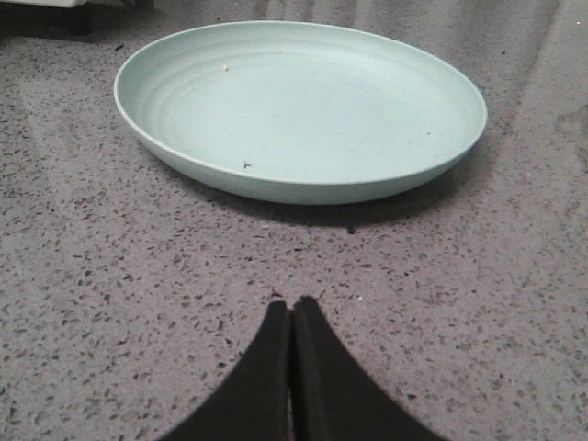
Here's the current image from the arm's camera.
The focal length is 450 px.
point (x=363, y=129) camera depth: 10 inches
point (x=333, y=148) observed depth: 10 inches
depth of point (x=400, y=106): 11 inches
